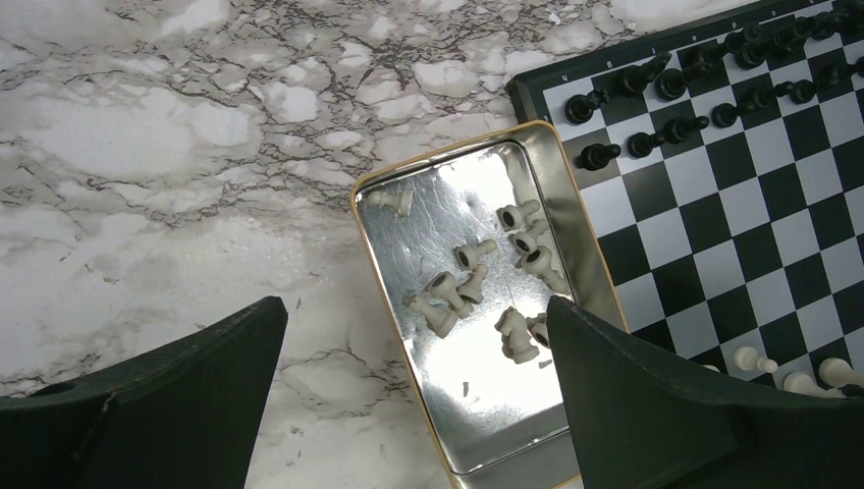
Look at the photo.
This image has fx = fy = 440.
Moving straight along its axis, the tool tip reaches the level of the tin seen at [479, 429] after one centimetre.
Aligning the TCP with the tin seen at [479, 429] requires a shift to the right.
